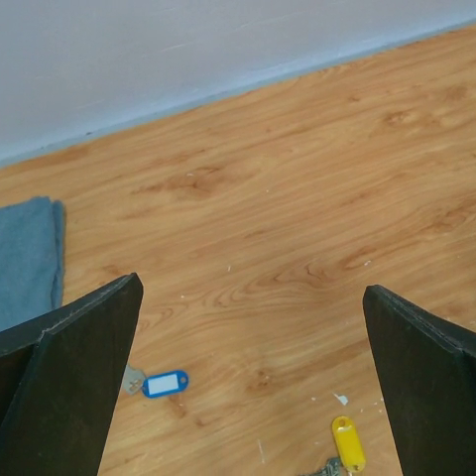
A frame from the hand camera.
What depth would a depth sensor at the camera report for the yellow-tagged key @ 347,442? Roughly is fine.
0.36 meters
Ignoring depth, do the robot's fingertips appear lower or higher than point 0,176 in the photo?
lower
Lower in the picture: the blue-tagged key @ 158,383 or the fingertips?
the blue-tagged key @ 158,383
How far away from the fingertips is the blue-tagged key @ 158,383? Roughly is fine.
0.30 meters
